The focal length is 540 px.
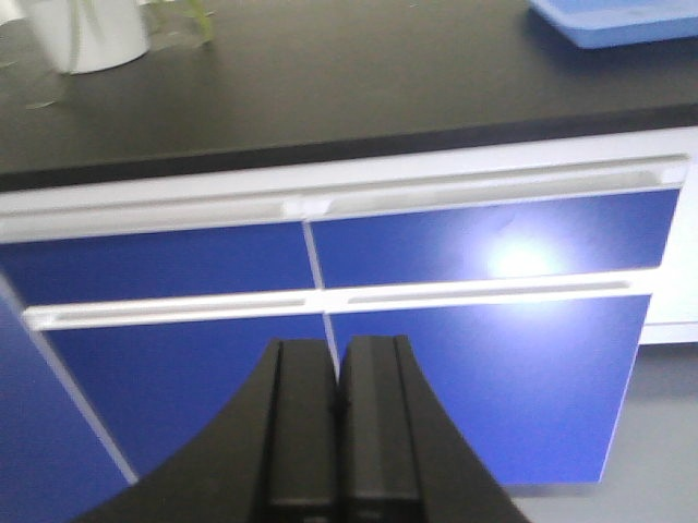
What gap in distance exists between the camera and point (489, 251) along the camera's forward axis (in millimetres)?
603

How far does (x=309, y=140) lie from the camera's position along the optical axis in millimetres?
510

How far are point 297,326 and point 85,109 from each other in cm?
37.1

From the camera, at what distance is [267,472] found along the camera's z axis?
7.8 cm

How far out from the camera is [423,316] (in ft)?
2.194

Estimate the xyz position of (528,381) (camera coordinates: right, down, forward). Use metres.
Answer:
(0.261, 0.196, 0.739)

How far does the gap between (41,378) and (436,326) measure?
0.543 meters

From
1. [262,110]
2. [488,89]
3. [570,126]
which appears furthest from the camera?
[262,110]

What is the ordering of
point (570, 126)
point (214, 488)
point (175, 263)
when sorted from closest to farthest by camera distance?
1. point (214, 488)
2. point (570, 126)
3. point (175, 263)

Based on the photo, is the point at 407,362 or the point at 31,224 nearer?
the point at 407,362

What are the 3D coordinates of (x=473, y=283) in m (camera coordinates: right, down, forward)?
(0.161, 0.054, 0.633)

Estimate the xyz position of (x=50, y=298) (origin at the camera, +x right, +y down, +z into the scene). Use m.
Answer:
(-0.361, 0.075, 0.683)

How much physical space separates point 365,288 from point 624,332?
32.6 cm

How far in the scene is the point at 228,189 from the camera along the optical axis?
0.555 metres

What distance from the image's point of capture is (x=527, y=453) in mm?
851

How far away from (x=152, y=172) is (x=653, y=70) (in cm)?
50.1

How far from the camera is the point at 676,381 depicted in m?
1.222

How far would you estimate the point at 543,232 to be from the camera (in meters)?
0.584

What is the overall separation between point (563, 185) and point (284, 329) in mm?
373

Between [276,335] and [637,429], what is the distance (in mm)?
852

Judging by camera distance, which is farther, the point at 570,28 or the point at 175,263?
the point at 175,263

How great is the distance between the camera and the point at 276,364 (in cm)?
10.8

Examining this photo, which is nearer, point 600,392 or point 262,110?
point 262,110
